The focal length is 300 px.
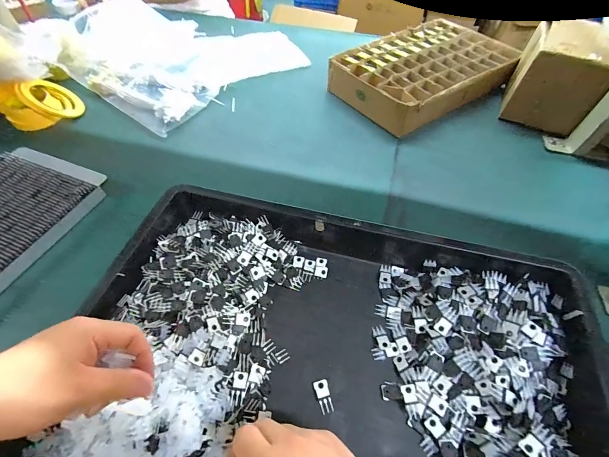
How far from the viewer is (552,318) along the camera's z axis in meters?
0.346

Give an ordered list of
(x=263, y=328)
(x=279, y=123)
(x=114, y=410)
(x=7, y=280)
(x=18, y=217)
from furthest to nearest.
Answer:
1. (x=279, y=123)
2. (x=18, y=217)
3. (x=7, y=280)
4. (x=263, y=328)
5. (x=114, y=410)

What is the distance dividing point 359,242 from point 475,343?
19.5cm

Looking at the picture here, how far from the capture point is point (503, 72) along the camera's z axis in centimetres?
72.0

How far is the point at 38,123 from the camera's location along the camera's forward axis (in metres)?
0.650

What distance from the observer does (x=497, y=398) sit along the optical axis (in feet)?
1.051

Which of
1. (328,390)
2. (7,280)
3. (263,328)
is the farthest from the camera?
(7,280)

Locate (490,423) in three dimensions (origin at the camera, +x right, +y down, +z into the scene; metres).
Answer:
(0.204, 0.214, 0.333)

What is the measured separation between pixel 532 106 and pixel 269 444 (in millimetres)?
794

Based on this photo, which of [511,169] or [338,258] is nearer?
[338,258]

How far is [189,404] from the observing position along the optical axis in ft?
1.001

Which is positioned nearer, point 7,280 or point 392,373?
point 392,373

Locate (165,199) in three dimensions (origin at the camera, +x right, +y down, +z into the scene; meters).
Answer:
(-0.201, -0.042, 0.439)

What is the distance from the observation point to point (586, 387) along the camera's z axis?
0.314 m

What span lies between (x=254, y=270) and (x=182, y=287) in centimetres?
9.4

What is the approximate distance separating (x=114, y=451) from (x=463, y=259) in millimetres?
462

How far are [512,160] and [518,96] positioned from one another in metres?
0.152

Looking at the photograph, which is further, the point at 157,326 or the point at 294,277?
the point at 294,277

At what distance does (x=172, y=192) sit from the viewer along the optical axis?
442 mm

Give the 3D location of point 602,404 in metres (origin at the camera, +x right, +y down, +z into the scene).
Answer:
(0.289, 0.171, 0.294)

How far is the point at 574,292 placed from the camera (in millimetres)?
354

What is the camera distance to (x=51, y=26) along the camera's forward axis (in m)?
0.745

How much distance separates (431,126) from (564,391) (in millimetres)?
519
